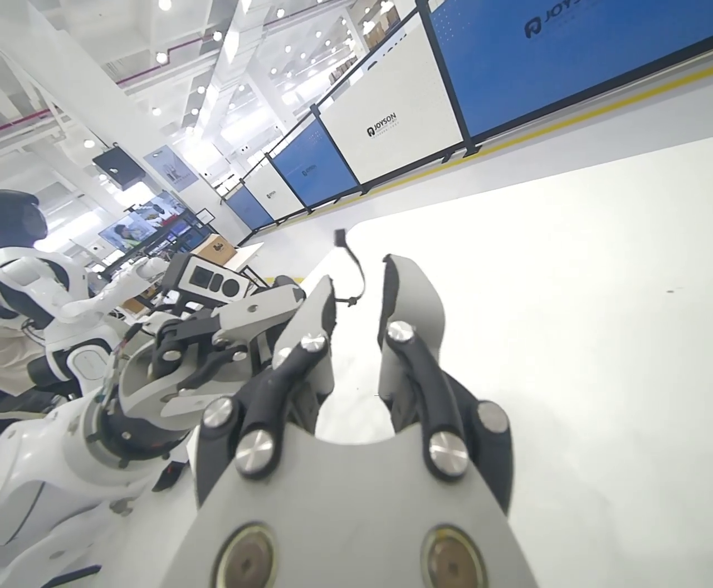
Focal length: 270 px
Does pixel (106, 321) appear deeper in the image than pixel (158, 34)?
(a) Yes
(b) No
Answer: (b)
Judging from the image, how far is pixel (609, 265) from pixel (111, 15)?
(a) 40 feet
(b) 24 feet
Answer: (b)
Compare the depth of pixel (211, 173) and pixel (609, 265); which is closer to the camera?
(a) pixel (609, 265)
(b) pixel (211, 173)
Answer: (a)
which one closer to camera, pixel (111, 15) or pixel (566, 307)?
(a) pixel (111, 15)
(b) pixel (566, 307)
Answer: (b)
Give an estimate of the distance between pixel (566, 307) and pixel (106, 321).
(a) 6 feet
(b) 12 feet
(c) 26 feet
Answer: (a)
How much is the distance from pixel (158, 34) to pixel (460, 363)?
(a) 23 feet
(b) 13 feet
Answer: (a)
Is pixel (460, 363) less than 2 feet out from the lens?
(a) No
(b) Yes
Answer: (b)
